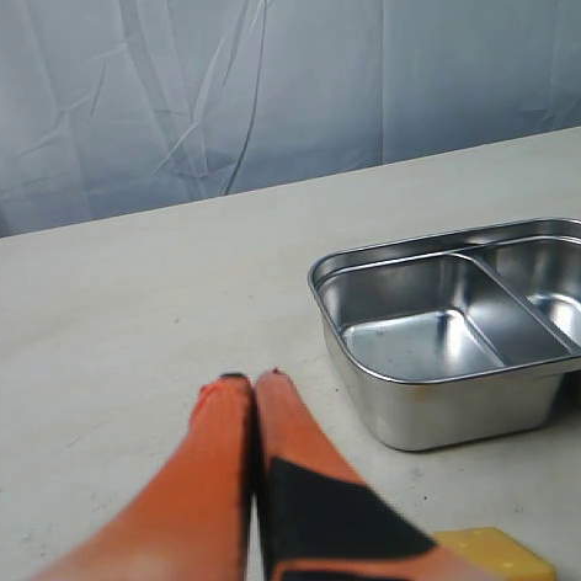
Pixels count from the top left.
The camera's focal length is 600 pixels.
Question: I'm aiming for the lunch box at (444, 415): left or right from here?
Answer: right

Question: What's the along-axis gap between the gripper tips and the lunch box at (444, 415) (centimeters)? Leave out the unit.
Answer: 17.4

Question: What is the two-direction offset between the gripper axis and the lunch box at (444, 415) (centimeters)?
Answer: right by 10.5, down by 12.1

